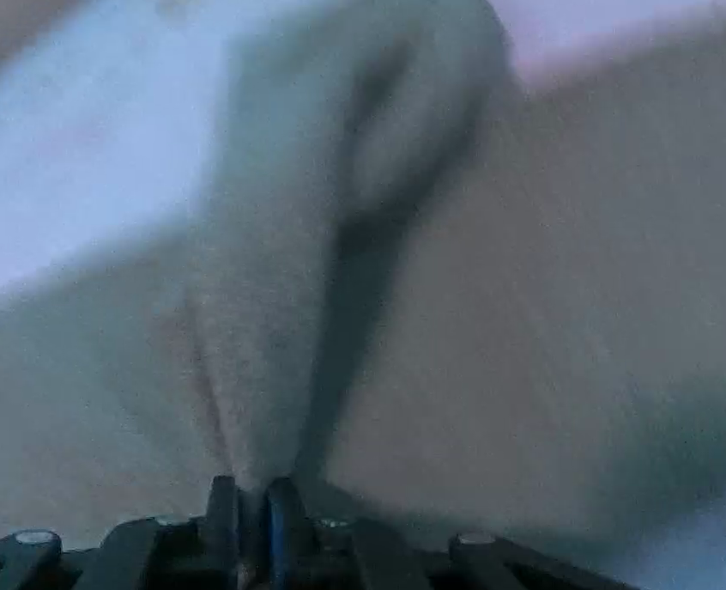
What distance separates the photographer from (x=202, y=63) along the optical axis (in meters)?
0.434

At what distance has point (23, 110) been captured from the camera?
0.668 meters

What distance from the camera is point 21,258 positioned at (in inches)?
14.66

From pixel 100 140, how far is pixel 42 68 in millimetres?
486

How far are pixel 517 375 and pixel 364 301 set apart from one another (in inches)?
1.97

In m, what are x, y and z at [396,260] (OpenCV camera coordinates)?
(0.010, -0.010, 0.183)

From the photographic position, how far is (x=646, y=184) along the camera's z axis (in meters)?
0.177

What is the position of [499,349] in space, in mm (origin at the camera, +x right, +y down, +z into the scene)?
(33, 13, 154)

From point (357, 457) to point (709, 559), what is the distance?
0.280 feet

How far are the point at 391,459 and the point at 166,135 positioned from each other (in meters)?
0.295

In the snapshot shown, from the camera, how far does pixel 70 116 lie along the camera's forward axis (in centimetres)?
52.7

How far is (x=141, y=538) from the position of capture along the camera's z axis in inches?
3.39

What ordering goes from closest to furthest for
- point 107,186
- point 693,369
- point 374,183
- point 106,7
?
point 693,369, point 374,183, point 107,186, point 106,7

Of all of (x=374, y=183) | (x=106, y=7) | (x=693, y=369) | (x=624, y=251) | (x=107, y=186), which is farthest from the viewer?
(x=106, y=7)

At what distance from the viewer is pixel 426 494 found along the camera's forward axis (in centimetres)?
13.7

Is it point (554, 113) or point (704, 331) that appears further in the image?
point (554, 113)

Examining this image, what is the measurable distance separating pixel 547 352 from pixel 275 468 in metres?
0.070

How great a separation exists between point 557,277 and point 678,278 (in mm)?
34

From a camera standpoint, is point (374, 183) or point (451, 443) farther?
point (374, 183)

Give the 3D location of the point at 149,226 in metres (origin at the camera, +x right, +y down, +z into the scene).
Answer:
(-0.104, -0.035, 0.301)

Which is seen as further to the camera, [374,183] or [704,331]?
[374,183]

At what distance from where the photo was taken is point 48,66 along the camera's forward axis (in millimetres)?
770

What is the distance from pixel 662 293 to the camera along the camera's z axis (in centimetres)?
15.5
